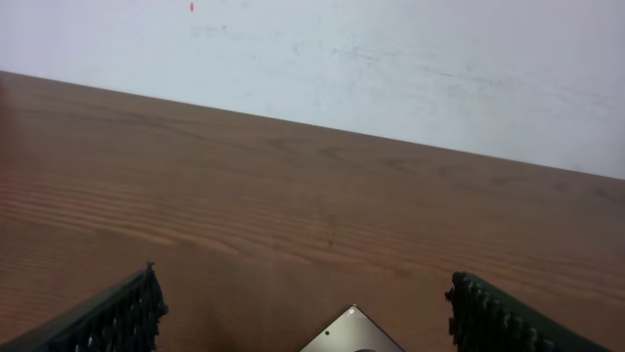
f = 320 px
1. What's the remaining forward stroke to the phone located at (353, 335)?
Around 3.9 inches
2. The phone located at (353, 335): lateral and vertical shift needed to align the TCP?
1.2 inches to the right / 5.9 inches down
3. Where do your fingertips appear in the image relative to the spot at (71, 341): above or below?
Above
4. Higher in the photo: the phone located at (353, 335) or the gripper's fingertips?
The gripper's fingertips
